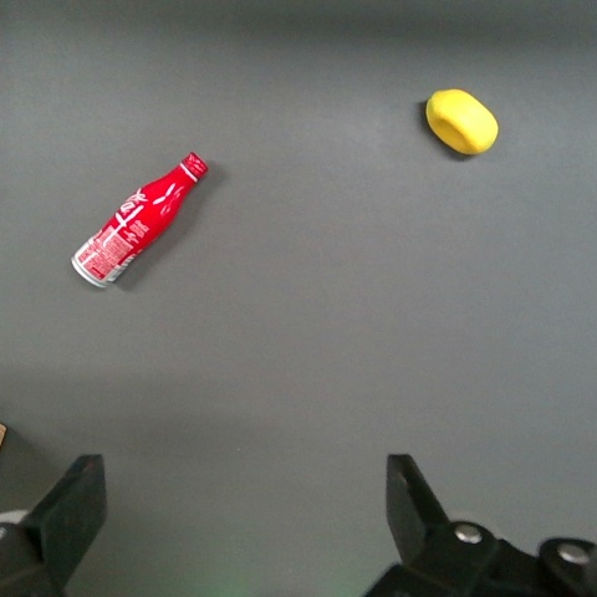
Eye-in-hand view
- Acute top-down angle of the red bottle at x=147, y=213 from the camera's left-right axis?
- 43°.
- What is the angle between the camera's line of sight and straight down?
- 7°.
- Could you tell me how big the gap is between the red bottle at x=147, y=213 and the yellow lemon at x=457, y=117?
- 0.253 m.
